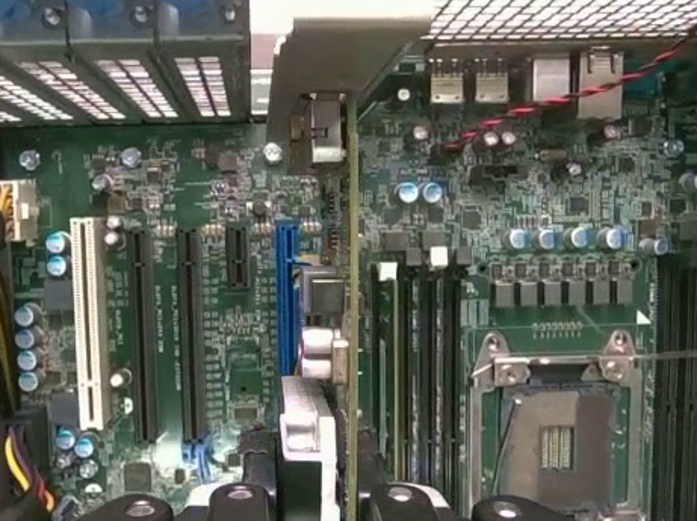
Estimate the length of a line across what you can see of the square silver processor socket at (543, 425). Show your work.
Real span ≈ 7.6 cm
Edges: (469, 425), (640, 425)
Span in the image = 640 - 469 = 171 px
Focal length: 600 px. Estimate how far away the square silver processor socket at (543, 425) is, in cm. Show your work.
Distance from the camera = focal length × real span / span in the image = 600 × 7.6 / 171 = 26.7 cm
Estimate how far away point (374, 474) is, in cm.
12.6
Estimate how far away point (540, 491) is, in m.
0.26
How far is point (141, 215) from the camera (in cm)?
24.8
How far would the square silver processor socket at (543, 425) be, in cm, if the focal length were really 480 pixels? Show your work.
Distance from the camera = focal length × real span / span in the image = 480 × 7.6 / 171 = 21.3 cm
